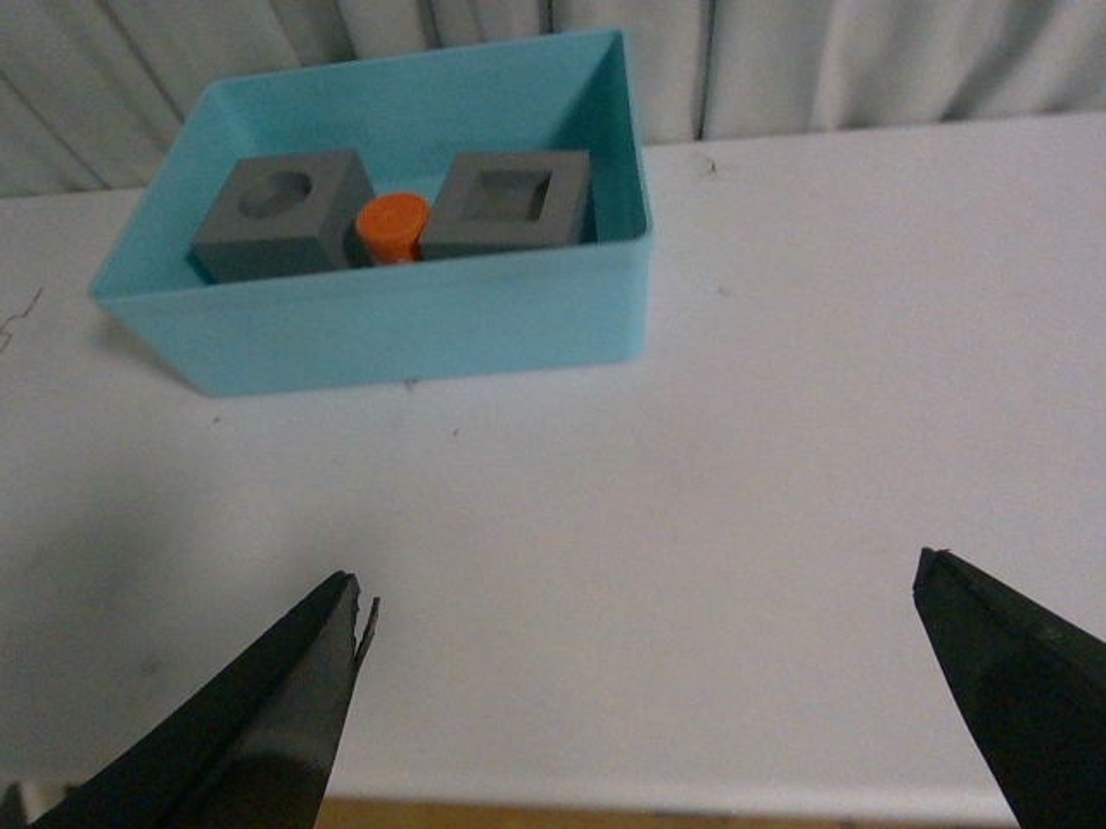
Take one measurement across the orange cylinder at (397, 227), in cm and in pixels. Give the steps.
True size ≈ 4.1 cm
Endpoints: (356, 227), (422, 227)
Size in pixels = 422 − 356 = 66 px
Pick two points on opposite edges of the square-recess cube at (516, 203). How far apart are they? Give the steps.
True size ≈ 9.1 cm
Endpoints: (433, 205), (585, 203)
Size in pixels = √((585 − 433)² + (205 − 203)²) = 152 px
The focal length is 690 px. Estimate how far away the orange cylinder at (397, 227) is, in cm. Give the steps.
Distance from the camera = focal length × true size / size in pixels = 690 × 4.1 / 66 = 42.9 cm
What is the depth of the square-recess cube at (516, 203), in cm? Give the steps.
Distance from the camera = focal length × true size / size in pixels = 690 × 9.1 / 152 = 41.3 cm
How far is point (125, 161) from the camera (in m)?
0.61
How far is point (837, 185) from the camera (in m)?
0.51
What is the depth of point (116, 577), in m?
0.39
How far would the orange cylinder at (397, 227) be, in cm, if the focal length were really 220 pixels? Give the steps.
Distance from the camera = focal length × true size / size in pixels = 220 × 4.1 / 66 = 13.7 cm
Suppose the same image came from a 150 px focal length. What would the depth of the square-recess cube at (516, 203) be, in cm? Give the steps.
Distance from the camera = focal length × true size / size in pixels = 150 × 9.1 / 152 = 9.0 cm
